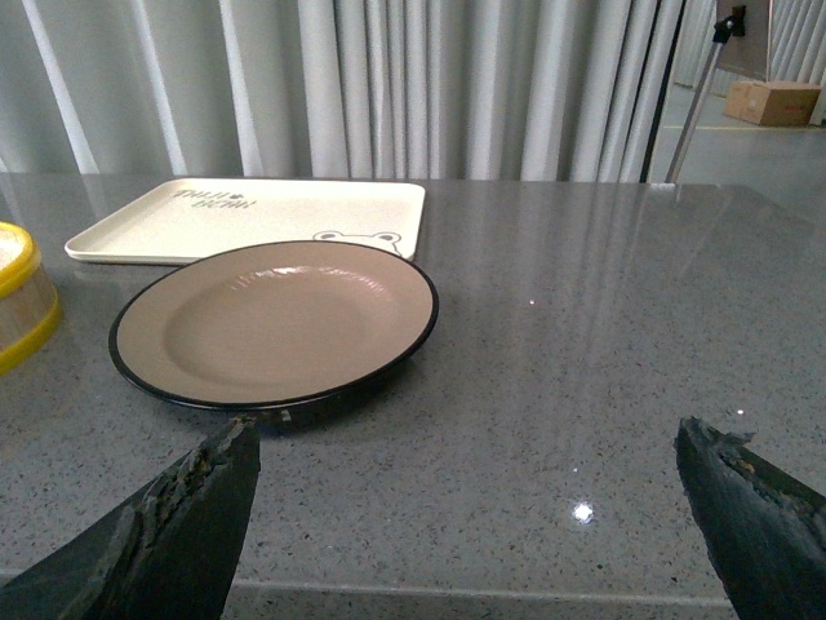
Q: If you read the photo like a line of Hebrew text, does the yellow-rimmed steamer basket seen at [30, 306] come after or before the middle? Answer in JSON.
A: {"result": "after"}
Q: Swinging the camera to the left, is the beige plate seen at [267, 326] lost from view later or earlier than the middle of the current shot? Answer in JSON.
A: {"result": "later"}
Q: Would a person facing the camera need to reach to their left to get the beige plate seen at [267, 326]? Answer in JSON.
A: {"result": "no"}
Q: Trimming one side off the image so that the yellow-rimmed steamer basket seen at [30, 306] stays in, which side goes, the right or left? Answer in JSON.
A: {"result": "right"}
